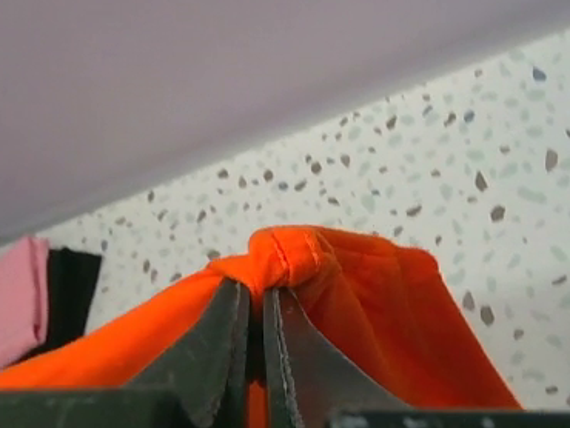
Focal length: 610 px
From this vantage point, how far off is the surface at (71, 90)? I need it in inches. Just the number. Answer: 30.8
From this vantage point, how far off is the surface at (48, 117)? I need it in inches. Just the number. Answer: 32.4
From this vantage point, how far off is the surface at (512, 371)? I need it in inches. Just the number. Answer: 22.5
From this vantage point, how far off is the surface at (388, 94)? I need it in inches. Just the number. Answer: 31.2
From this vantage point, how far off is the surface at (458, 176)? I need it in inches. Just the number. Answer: 27.2
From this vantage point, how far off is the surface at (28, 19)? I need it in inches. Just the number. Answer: 26.9
